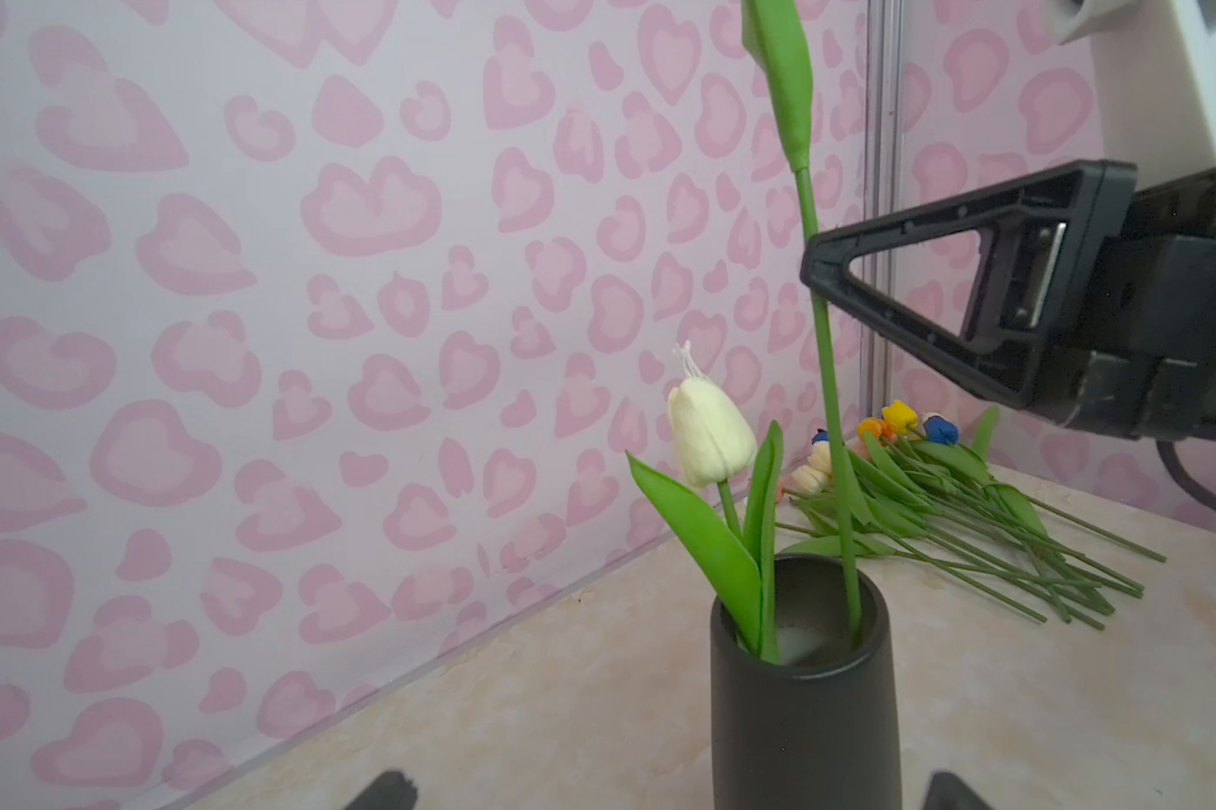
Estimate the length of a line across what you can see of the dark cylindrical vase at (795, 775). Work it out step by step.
Actual span ≈ 7.7 cm
Opposite edges: (713, 779), (898, 771)
Span in the image = sqrt((898 - 713)^2 + (779 - 771)^2) = 185 px
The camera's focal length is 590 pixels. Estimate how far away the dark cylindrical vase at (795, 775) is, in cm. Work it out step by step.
Distance = focal length * actual span / span in the image = 590 * 7.7 / 185 = 24.6 cm
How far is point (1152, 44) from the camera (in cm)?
16.2
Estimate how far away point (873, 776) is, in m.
0.23
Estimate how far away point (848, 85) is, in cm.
69.3
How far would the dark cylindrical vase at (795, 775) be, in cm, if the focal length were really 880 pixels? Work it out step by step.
Distance = focal length * actual span / span in the image = 880 * 7.7 / 185 = 36.6 cm
